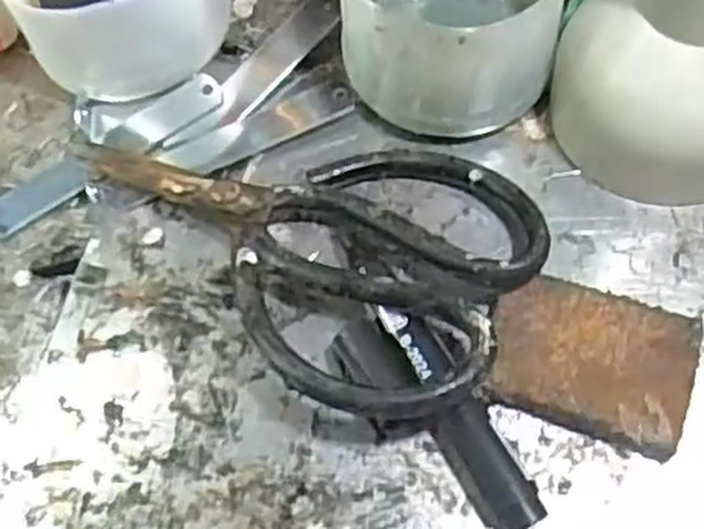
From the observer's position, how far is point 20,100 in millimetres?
389

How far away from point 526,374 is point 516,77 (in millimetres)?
115

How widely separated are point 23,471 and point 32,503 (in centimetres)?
1.2

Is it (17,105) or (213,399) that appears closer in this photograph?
(213,399)

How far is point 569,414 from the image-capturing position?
0.932 ft

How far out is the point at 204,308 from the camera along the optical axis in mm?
328

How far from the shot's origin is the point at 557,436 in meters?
0.292

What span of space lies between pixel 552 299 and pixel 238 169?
0.137 metres

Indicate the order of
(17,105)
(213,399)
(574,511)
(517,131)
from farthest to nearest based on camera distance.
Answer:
(17,105)
(517,131)
(213,399)
(574,511)

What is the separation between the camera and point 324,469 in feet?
0.972

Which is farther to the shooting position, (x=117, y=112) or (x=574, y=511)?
(x=117, y=112)

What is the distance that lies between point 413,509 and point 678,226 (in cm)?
14.6

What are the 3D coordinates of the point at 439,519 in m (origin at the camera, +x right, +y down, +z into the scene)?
(0.029, 0.083, 0.285)

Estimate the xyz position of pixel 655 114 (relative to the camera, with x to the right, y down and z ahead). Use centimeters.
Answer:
(10.6, -5.2, 29.1)

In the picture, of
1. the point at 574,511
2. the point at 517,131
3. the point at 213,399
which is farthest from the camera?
the point at 517,131

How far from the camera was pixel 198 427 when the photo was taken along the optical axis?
307 mm

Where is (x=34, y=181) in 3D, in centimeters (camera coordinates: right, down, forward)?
(-13.2, -3.5, 36.8)

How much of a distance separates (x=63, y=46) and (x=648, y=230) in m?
0.241

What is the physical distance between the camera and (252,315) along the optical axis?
295 mm

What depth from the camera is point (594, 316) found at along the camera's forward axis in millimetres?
298

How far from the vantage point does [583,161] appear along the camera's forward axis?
0.332 m

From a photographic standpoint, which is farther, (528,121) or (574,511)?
(528,121)

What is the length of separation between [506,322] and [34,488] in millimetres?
169
